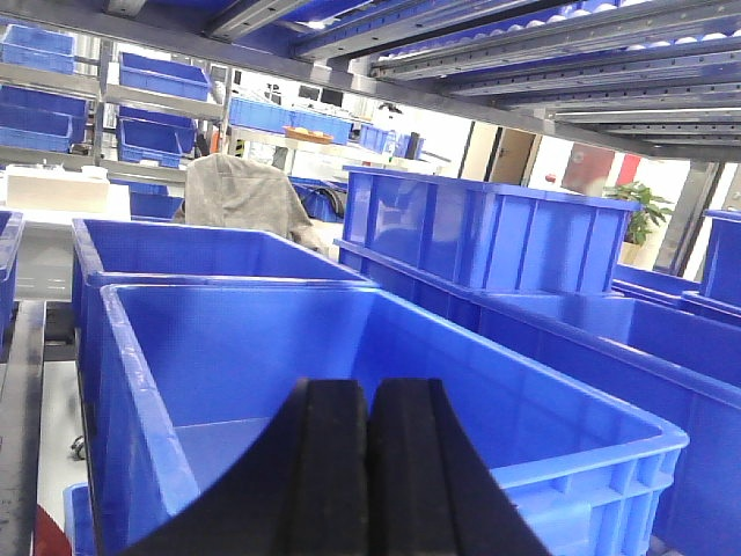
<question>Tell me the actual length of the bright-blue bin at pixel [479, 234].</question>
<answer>Estimated 0.497m.</answer>
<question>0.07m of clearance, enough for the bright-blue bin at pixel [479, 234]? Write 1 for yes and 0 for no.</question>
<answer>0</answer>
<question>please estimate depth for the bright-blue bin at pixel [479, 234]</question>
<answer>I'd estimate 0.833m.</answer>
